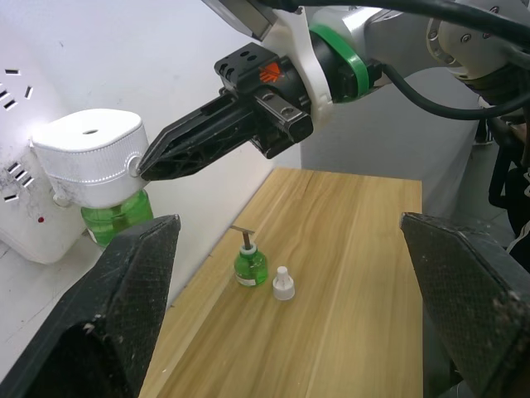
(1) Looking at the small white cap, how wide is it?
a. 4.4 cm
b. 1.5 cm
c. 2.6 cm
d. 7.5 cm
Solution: c. 2.6 cm
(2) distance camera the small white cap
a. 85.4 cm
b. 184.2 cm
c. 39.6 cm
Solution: c. 39.6 cm
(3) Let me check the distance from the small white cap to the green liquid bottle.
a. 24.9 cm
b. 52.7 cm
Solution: a. 24.9 cm
